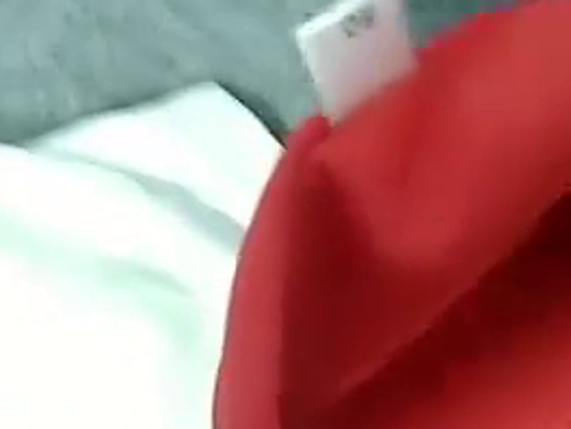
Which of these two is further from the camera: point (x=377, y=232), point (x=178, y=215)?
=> point (x=178, y=215)
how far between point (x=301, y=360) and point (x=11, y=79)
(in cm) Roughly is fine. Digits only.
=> 13
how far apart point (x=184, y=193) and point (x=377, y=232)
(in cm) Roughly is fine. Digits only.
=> 9
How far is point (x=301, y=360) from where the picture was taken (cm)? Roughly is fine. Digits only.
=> 15
